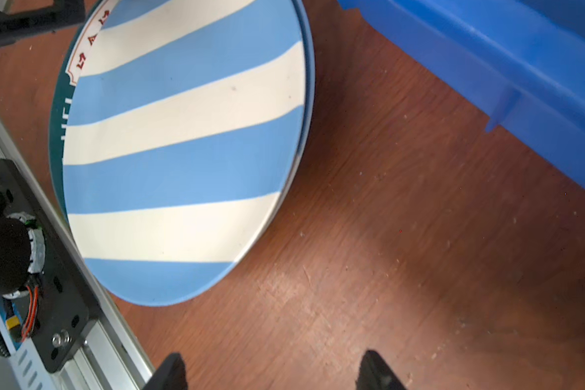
To get the blue-white striped plate located at (189, 112) more centred, should the arm rotate the camera a bit right?
Options: yes | no
Answer:
no
To move the blue plastic bin located at (583, 7) toward the frame edge it is already nearest, should the wrist yaw left or right?
Options: left | right
Answer:
left
